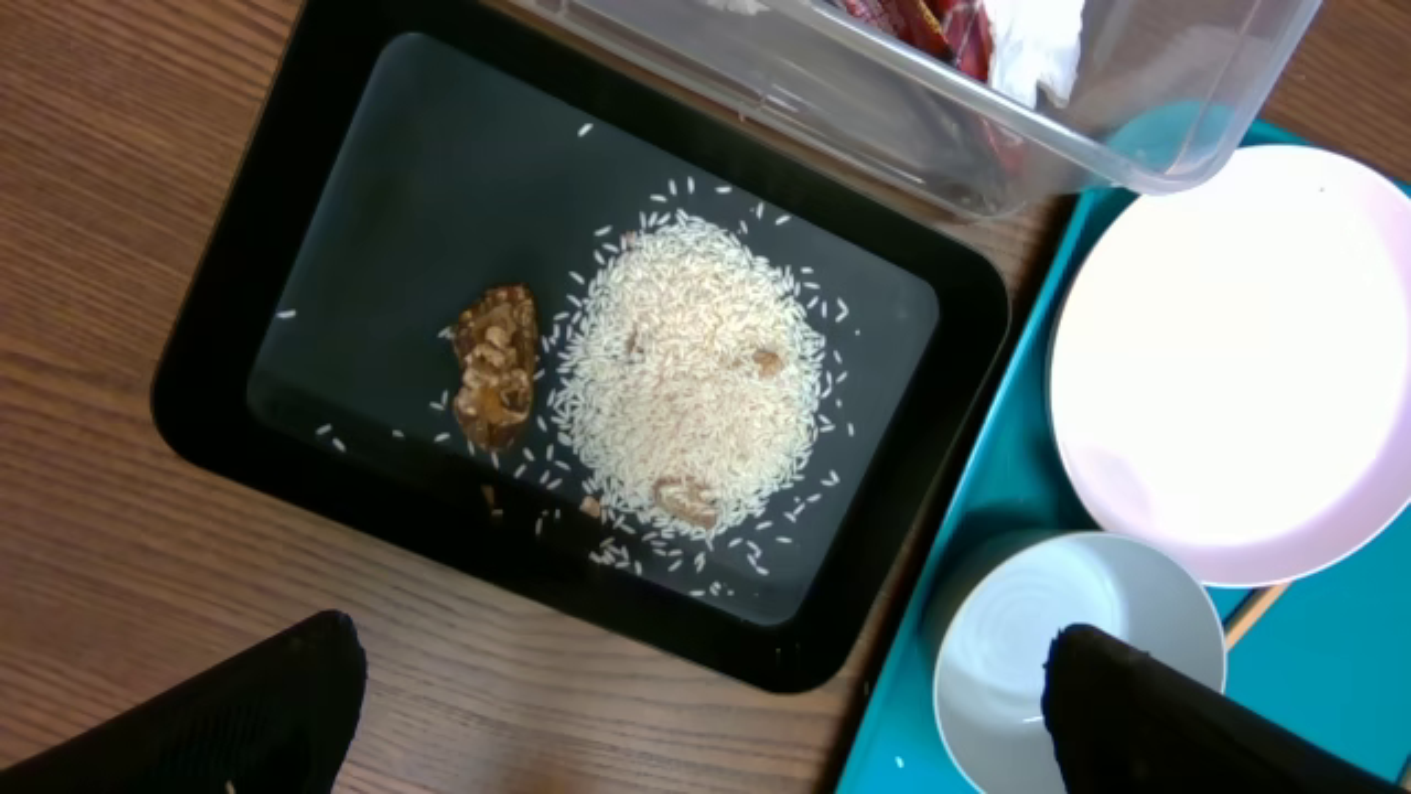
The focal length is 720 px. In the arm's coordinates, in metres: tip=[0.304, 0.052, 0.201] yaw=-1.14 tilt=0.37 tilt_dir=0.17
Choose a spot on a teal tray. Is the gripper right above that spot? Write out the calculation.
Teal tray: at (1319, 673)
Where the gripper would land: (656, 431)
Error right in the picture ≈ 0.321 m
Error up in the picture ≈ -0.119 m
Picture right, in the arm's axes = (cos(yaw), sin(yaw)) = (cos(-1.14), sin(-1.14)) = (0.418, -0.909)
Picture up, in the arm's axes = (-sin(yaw), cos(yaw)) = (0.909, 0.418)
Move = error right * picture right + error up * picture up = 0.321 * (0.418, -0.909) + (-0.119) * (0.909, 0.418) = (0.026, -0.342) m
Target = tip + move = (0.304, 0.052) + (0.026, -0.342) = (0.330, -0.290) m
Distance to move = sqrt(0.026^2 + (-0.342)^2) = 0.343 m
Lined up (within 0.02 m)? 0.343 >= 0.02, so no
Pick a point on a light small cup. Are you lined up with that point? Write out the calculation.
Light small cup: at (1041, 583)
Where the gripper would land: (656, 431)
Error right in the picture ≈ 0.171 m
Error up in the picture ≈ -0.068 m
Picture right, in the arm's axes = (cos(yaw), sin(yaw)) = (cos(-1.14), sin(-1.14)) = (0.418, -0.909)
Picture up, in the arm's axes = (-sin(yaw), cos(yaw)) = (0.909, 0.418)
Move = error right * picture right + error up * picture up = 0.171 * (0.418, -0.909) + (-0.068) * (0.909, 0.418) = (0.010, -0.184) m
Target = tip + move = (0.304, 0.052) + (0.010, -0.184) = (0.314, -0.132) m
Distance to move = sqrt(0.010^2 + (-0.184)^2) = 0.184 m
Lined up (within 0.02 m)? 0.184 >= 0.02, so no
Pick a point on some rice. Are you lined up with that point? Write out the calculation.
Rice: at (688, 307)
Where the gripper would land: (656, 431)
Error right in the picture ≈ 0.014 m
Error up in the picture ≈ 0.051 m
Picture right, in the arm's axes = (cos(yaw), sin(yaw)) = (cos(-1.14), sin(-1.14)) = (0.418, -0.909)
Picture up, in the arm's axes = (-sin(yaw), cos(yaw)) = (0.909, 0.418)
Move = error right * picture right + error up * picture up = 0.014 * (0.418, -0.909) + 0.051 * (0.909, 0.418) = (0.052, 0.009) m
Target = tip + move = (0.304, 0.052) + (0.052, 0.009) = (0.356, 0.061) m
Distance to move = sqrt(0.052^2 + 0.009^2) = 0.053 m
Lined up (within 0.02 m)? 0.053 >= 0.02, so no
